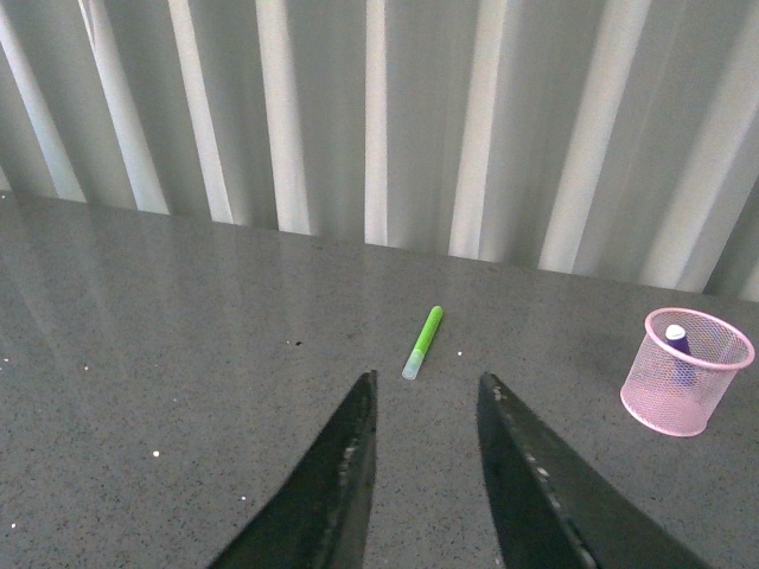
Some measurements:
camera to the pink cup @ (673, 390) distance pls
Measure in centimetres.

43.0 centimeters

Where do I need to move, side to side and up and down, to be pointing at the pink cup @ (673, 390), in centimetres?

right by 26.1 centimeters and down by 22.5 centimeters

